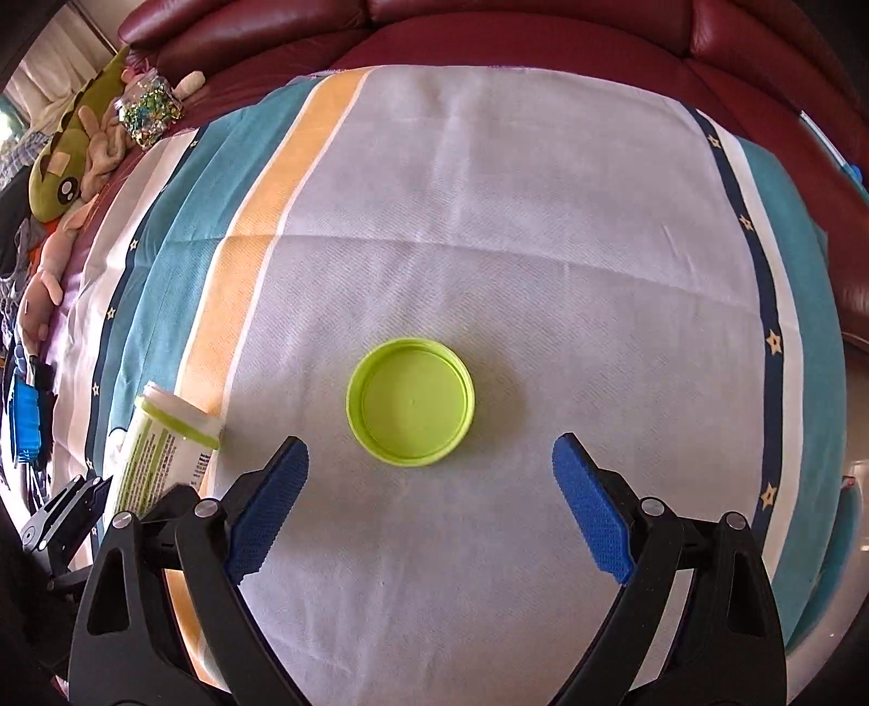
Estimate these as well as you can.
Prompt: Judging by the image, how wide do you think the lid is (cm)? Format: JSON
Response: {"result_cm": 5.8}

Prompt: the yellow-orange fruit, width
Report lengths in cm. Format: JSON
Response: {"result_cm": null}

